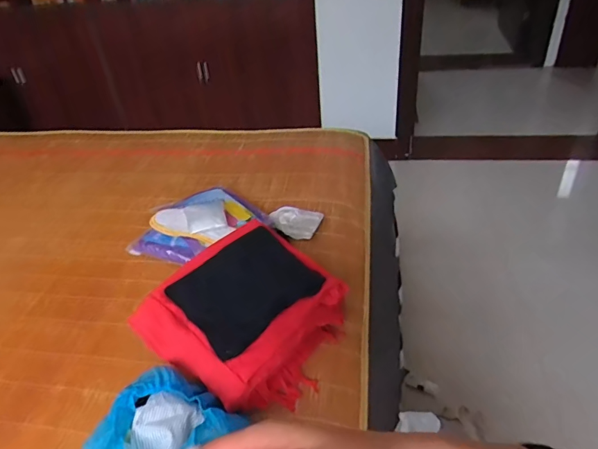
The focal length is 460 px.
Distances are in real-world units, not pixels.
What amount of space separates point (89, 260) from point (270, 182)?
463mm

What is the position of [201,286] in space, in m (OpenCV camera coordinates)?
(-0.164, 0.105, 0.770)

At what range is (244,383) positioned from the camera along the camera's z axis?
615mm

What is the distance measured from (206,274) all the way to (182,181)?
520mm

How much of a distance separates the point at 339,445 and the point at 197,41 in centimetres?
216.0

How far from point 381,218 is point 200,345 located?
771 millimetres

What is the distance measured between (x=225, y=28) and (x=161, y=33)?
1.173 feet

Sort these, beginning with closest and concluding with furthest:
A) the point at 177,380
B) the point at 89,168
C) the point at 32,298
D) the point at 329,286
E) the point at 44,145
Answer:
the point at 177,380
the point at 329,286
the point at 32,298
the point at 89,168
the point at 44,145

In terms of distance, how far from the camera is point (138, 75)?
7.478ft

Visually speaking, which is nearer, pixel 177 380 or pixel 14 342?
pixel 177 380

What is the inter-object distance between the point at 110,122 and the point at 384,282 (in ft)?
6.152

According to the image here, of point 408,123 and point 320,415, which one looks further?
point 408,123

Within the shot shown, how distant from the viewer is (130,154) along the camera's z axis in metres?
1.428

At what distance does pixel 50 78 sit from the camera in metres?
2.295

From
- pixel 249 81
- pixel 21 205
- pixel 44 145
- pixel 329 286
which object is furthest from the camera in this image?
pixel 249 81

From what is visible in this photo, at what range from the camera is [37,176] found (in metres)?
1.362

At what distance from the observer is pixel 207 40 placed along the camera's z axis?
2.080m

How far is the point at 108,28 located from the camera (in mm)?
2194

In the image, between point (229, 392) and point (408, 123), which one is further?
point (408, 123)

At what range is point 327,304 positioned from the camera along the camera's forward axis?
75.2cm

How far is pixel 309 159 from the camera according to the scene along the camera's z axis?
4.174 feet

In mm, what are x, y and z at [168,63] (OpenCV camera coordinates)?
(-635, -783, 2209)

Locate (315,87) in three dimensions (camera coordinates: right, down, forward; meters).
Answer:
(0.079, -0.637, 2.118)
